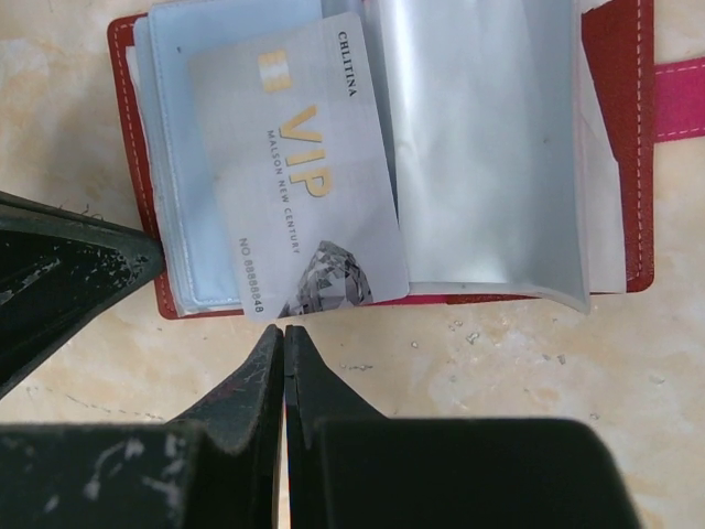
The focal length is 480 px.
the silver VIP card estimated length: 8.5 cm
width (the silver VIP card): 5.3 cm
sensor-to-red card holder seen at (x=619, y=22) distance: 12.5 cm
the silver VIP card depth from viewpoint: 14.1 cm
